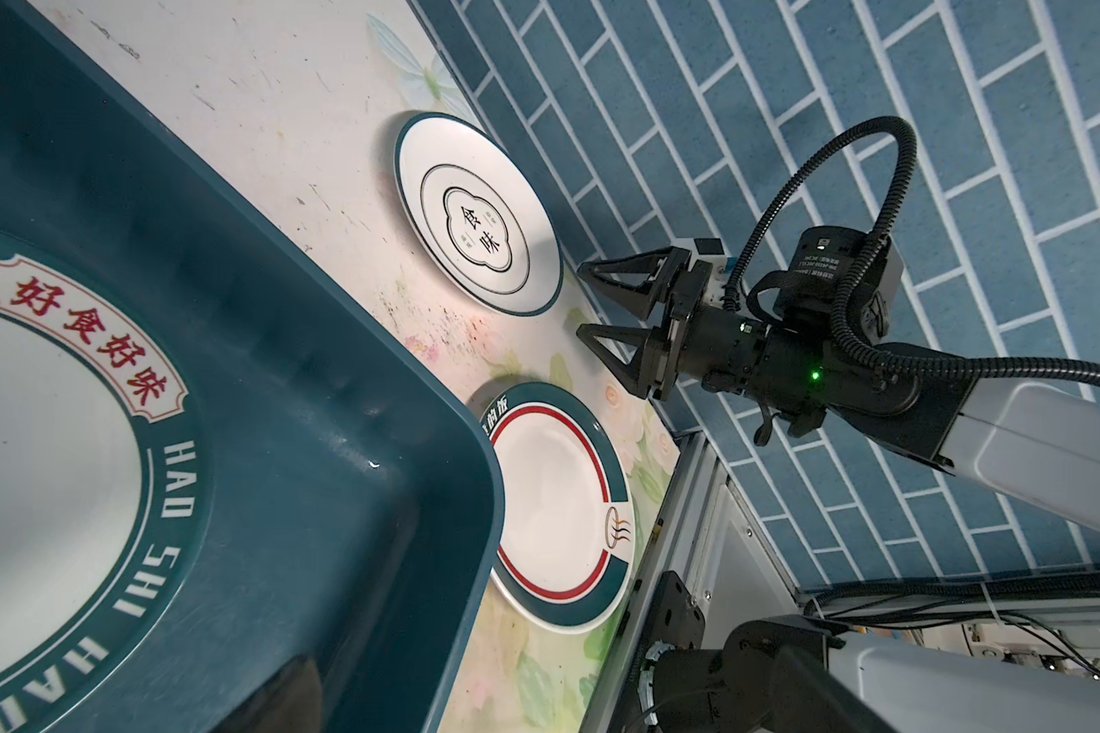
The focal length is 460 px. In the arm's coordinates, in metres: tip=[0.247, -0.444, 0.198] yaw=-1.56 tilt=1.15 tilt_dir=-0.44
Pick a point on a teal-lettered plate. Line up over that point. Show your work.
Teal-lettered plate: at (8, 454)
Going straight down, the gripper lands at: (256, 677)
Error right in the picture ≈ -0.102 m
Error up in the picture ≈ 0.066 m
Picture right, in the arm's axes = (cos(yaw), sin(yaw)) = (cos(-1.56), sin(-1.56)) = (0.011, -1.000)
Picture up, in the arm's axes = (-sin(yaw), cos(yaw)) = (1.000, 0.011)
Move = error right · picture right + error up · picture up = -0.102 · (0.011, -1.000) + 0.066 · (1.000, 0.011) = (0.065, 0.103) m
Target = tip + move = (0.247, -0.444) + (0.065, 0.103) = (0.312, -0.341) m
Length of the move = √(0.065² + 0.103²) = 0.122 m
Lined up before moving (within 0.02 m)? 0.122 ≥ 0.02, so no
